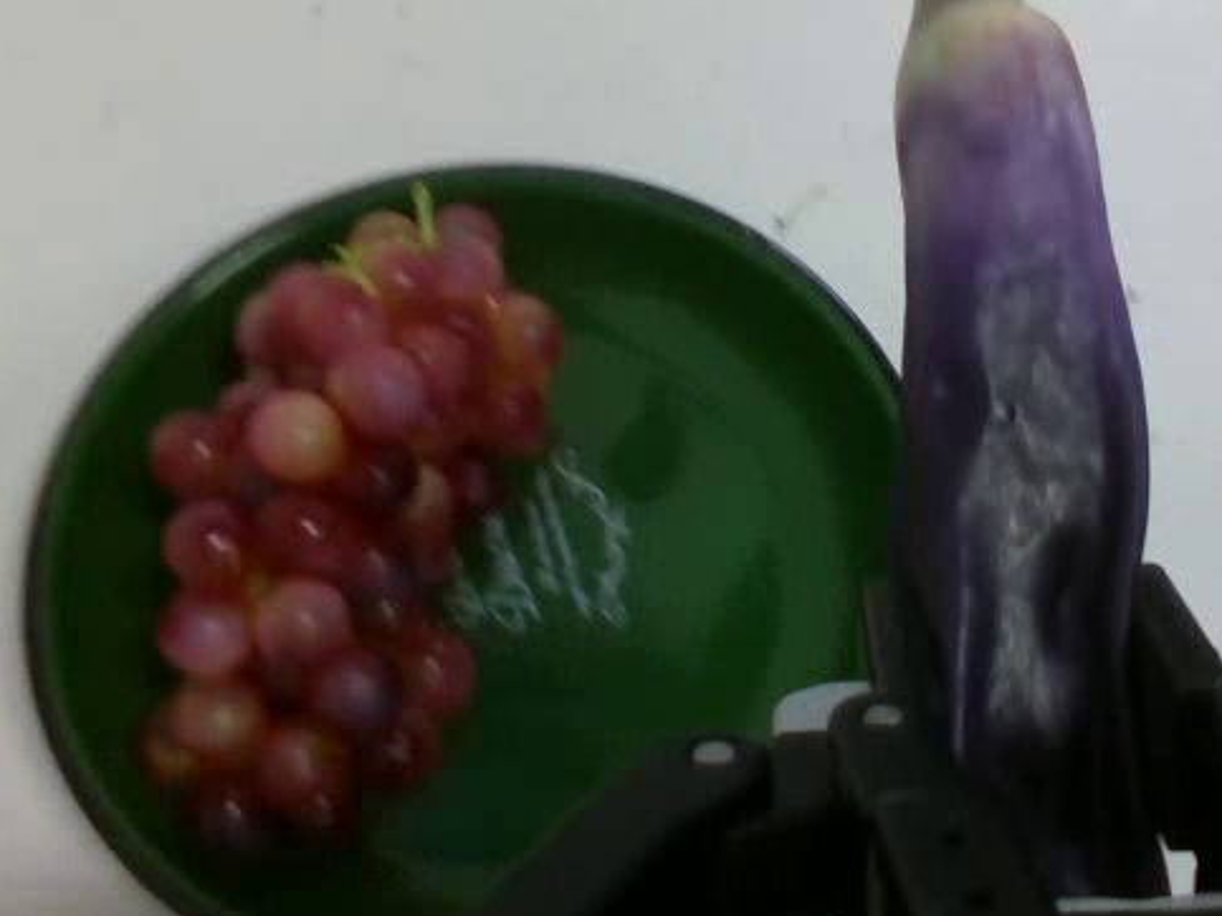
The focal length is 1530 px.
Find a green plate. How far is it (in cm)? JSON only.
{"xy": [674, 568], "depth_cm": 40.7}
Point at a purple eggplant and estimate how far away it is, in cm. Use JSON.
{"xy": [1023, 484], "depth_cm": 16.9}
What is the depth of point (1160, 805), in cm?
16.3
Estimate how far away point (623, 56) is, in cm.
47.2
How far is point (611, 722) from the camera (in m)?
0.389
